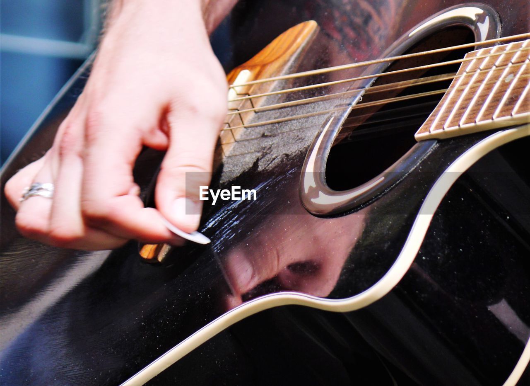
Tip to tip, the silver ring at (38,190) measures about 0.018 meters.
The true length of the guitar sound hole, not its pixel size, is 0.112 meters.
